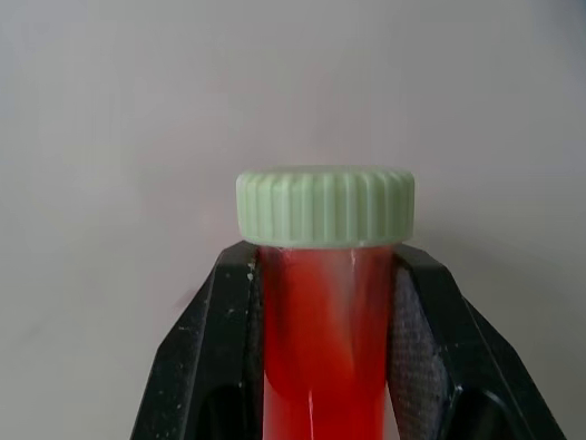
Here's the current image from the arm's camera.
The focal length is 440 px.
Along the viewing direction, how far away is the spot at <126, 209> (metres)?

roughly 0.112 metres

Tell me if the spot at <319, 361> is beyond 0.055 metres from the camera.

yes

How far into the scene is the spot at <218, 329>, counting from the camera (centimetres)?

roughly 6.6 centimetres

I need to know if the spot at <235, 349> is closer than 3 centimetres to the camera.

no

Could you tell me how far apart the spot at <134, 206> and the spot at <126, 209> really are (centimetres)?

roughly 0.2 centimetres

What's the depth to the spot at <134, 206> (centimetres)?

roughly 11.3 centimetres

